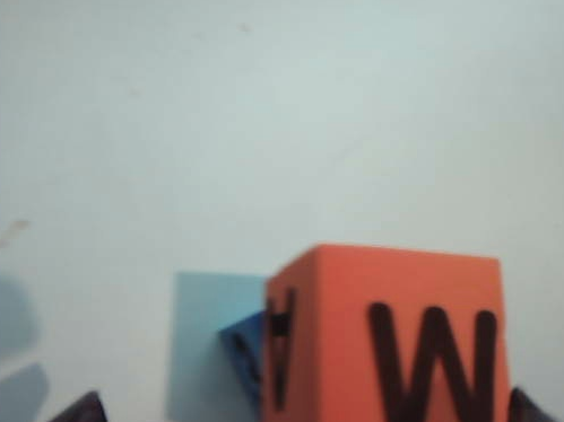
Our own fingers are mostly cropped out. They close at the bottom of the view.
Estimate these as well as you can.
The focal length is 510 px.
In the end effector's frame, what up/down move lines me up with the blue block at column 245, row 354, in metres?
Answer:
down 0.050 m
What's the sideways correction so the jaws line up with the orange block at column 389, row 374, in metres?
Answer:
right 0.017 m
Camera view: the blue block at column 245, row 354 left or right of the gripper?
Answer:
left
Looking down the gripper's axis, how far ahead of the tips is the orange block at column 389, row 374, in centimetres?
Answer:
1.5 cm
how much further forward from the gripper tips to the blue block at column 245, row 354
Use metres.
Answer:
0.063 m
